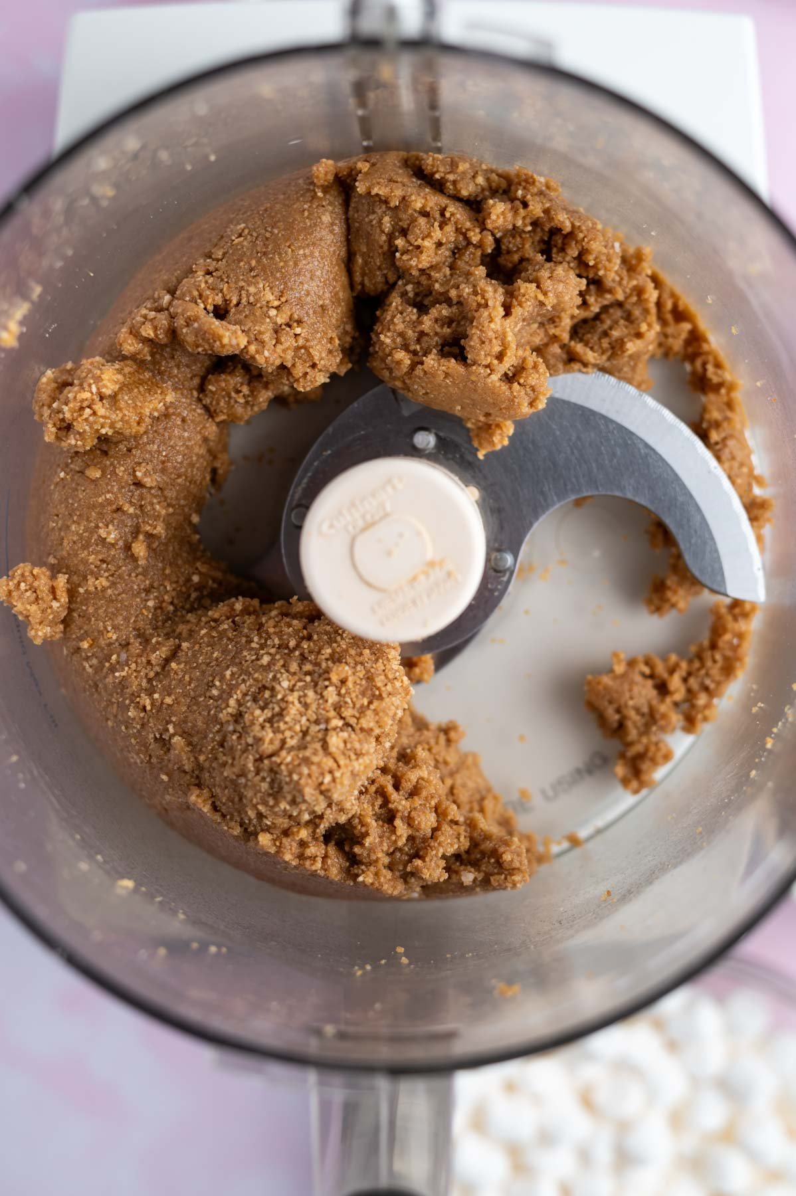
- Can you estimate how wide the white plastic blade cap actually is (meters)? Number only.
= 0.041
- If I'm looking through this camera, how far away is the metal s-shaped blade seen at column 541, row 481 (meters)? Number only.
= 0.351
